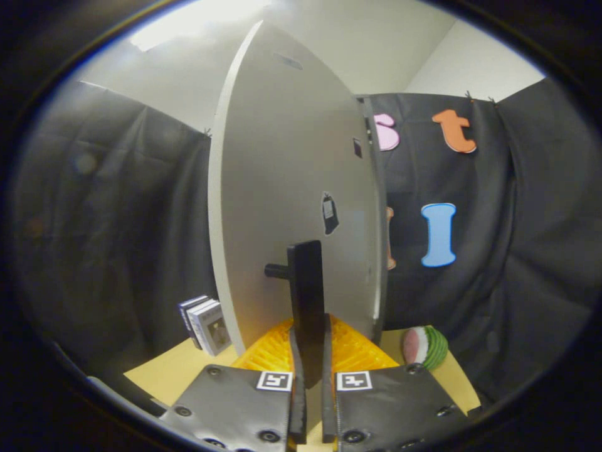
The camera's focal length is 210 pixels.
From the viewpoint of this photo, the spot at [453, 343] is 67.7 cm away.
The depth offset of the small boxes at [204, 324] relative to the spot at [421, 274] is -14.7 cm.
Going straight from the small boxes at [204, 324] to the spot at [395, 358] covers 73.1 cm.
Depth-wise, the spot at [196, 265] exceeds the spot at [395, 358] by 43.6 cm.
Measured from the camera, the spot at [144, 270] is 74.2 cm away.
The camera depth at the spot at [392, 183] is 80.0 cm.
